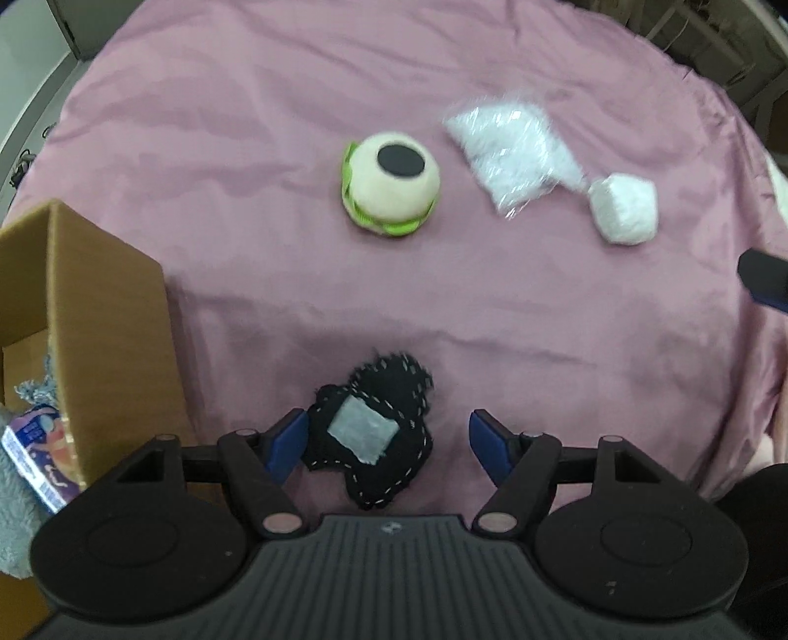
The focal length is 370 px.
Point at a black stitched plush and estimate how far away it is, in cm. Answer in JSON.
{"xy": [377, 436], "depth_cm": 15.3}
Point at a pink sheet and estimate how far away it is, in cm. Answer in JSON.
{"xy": [246, 246], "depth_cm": 17.7}
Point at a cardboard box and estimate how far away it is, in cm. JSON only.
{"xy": [94, 315], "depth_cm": 9.0}
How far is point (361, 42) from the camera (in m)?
0.214
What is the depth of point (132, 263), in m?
0.120
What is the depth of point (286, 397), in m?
0.167
